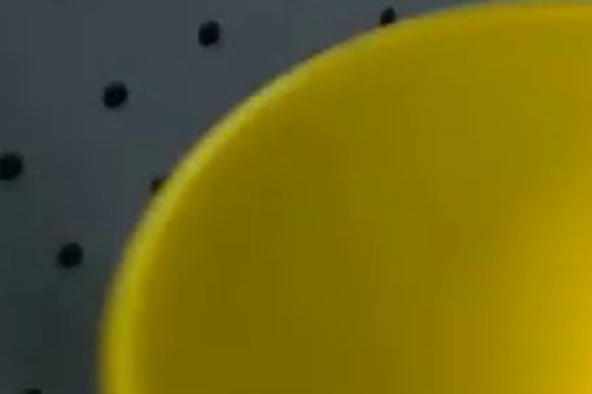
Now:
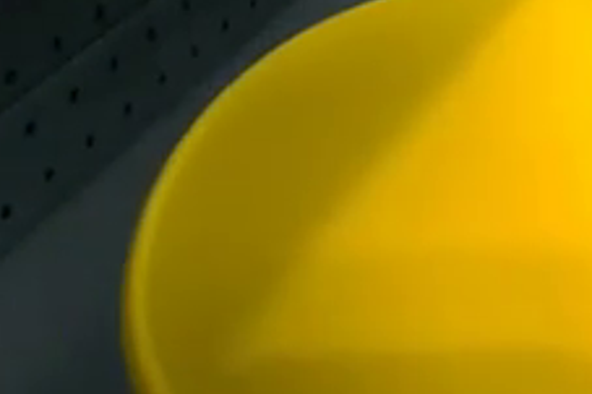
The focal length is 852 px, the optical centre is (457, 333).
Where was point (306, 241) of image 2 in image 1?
moved
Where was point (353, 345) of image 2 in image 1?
moved
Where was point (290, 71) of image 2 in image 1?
moved
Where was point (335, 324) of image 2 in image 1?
moved
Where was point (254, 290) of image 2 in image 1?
moved
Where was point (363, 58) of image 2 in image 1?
moved
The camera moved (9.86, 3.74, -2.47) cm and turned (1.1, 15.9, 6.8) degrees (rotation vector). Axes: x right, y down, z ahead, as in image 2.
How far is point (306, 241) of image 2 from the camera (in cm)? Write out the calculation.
In image 1: it moved, so can't triangulate
Estimated depth ≈ 6.9 cm
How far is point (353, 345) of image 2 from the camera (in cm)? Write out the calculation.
In image 1: it moved, so can't triangulate
Estimated depth ≈ 6.3 cm
